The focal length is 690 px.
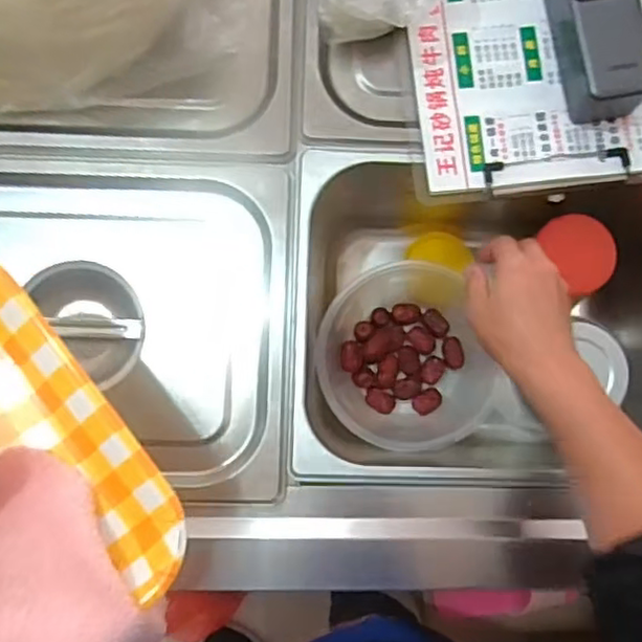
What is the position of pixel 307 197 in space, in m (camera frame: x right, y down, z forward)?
(-0.010, -0.096, 0.544)

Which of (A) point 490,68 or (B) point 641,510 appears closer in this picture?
(B) point 641,510

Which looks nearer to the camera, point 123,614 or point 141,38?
point 123,614

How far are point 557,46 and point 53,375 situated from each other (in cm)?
44.9

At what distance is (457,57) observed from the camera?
0.554 metres

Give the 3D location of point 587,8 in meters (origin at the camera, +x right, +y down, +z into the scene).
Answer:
(0.196, -0.229, 0.502)

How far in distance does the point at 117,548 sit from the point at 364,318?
0.330m

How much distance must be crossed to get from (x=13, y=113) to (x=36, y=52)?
79 millimetres

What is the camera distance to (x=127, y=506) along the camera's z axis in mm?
421

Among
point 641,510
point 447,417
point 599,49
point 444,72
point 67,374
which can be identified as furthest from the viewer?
point 447,417

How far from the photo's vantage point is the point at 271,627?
1289 millimetres

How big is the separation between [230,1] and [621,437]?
447 mm

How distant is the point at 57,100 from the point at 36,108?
21mm

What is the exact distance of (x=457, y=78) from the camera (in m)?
0.551

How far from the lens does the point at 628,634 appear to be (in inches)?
13.84

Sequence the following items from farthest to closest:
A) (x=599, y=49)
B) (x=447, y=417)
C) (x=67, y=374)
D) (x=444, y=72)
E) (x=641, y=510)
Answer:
(x=447, y=417) → (x=444, y=72) → (x=599, y=49) → (x=67, y=374) → (x=641, y=510)

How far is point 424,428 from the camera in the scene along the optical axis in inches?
25.88

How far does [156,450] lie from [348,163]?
0.267m

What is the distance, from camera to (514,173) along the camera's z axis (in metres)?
0.535

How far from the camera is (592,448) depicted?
416 millimetres

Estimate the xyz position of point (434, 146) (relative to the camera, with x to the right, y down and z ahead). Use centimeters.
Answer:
(9.0, -13.7, 54.0)

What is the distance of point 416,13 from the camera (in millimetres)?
498

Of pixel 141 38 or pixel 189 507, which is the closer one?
pixel 141 38
